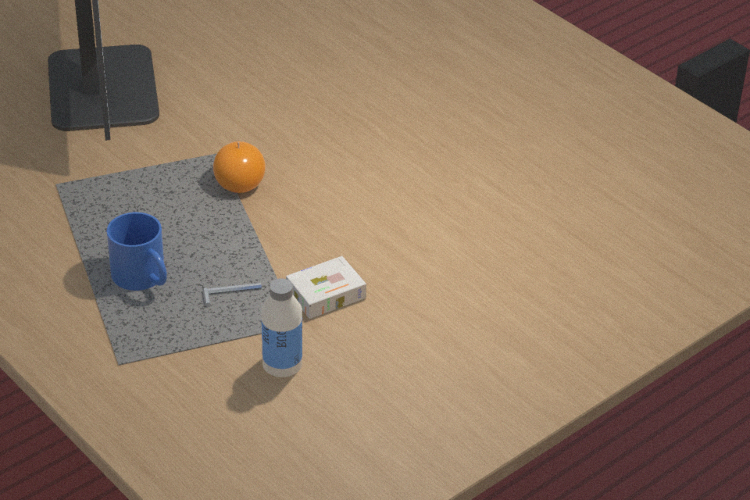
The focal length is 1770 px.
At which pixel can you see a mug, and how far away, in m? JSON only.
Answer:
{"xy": [136, 251], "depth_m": 2.448}

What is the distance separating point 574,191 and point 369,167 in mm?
317

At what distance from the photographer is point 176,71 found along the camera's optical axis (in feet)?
9.559

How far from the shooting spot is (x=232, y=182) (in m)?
2.628

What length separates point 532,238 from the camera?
260.4 cm

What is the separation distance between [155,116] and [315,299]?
20.52 inches

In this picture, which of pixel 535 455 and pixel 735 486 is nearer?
pixel 535 455

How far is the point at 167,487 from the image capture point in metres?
2.216

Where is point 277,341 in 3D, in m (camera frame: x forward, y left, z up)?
(2.328, 0.128, -0.120)

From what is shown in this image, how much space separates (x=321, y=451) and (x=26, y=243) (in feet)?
1.951

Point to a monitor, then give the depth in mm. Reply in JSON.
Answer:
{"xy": [83, 82], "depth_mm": 2824}

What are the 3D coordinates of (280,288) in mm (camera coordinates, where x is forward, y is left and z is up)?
(2297, 122, -50)

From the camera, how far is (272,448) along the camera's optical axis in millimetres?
2271

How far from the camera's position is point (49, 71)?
113.69 inches

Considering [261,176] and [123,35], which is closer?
[261,176]

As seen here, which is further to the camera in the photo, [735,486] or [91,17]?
[735,486]

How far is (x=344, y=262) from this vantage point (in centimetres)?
251.1

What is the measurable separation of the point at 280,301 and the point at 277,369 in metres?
0.110

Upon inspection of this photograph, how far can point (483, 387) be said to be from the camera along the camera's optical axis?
236.4 centimetres
